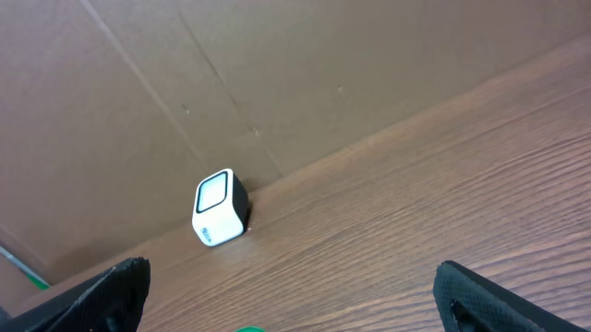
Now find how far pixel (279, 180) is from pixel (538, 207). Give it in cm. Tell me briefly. The straight-line distance between pixel (538, 207) and pixel (279, 180) is 46.0 cm.
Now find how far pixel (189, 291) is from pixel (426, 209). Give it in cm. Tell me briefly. The straight-line distance between pixel (426, 209) and pixel (189, 291) is 37.4 cm.
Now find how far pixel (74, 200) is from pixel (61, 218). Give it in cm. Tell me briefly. The straight-line distance between pixel (61, 218) and pixel (74, 200) is 8.5 cm.
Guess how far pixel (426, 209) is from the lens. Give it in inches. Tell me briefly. The distance between the lens and pixel (426, 209) is 14.1 in.
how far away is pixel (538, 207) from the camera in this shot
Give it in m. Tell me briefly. The range from the camera to pixel (538, 207) is 0.284 m.
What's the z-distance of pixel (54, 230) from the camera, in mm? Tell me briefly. Along the camera's viewing axis, pixel (54, 230) is 808 mm out.
